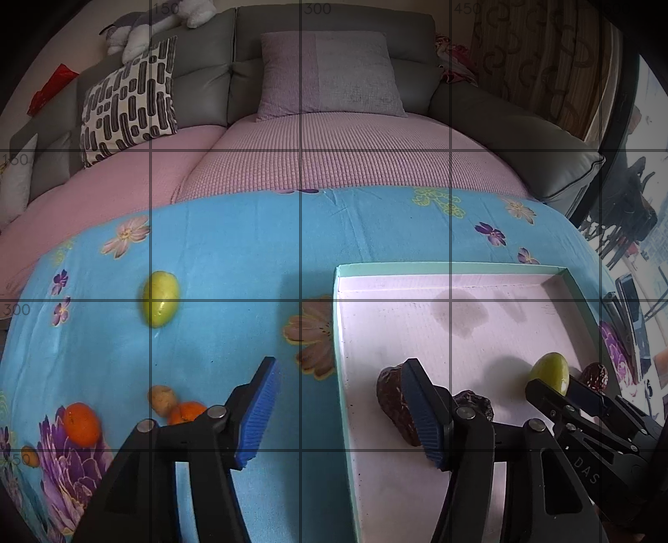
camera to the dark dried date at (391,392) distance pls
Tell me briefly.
Maybe 13.8 cm.
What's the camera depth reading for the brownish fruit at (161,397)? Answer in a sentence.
I'd say 13.4 cm.
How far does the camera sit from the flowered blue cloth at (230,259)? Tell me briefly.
Somewhere near 23.2 cm.
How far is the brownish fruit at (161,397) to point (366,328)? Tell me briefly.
About 16.0 cm apart.
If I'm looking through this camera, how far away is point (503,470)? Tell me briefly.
About 12.6 cm from the camera.
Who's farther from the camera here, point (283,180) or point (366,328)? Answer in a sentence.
I think point (283,180).
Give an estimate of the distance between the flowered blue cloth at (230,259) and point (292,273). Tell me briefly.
Estimated: 6.6 cm.
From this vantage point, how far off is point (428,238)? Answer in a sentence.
I'd estimate 26.5 cm.
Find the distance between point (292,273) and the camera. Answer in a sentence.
It's about 22.6 cm away.
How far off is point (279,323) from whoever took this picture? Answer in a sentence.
I'd estimate 19.7 cm.
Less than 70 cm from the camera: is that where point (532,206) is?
yes
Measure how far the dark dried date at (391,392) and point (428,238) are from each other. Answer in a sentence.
My estimate is 18.6 cm.
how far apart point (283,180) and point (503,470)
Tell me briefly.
About 42.3 cm, straight-line.
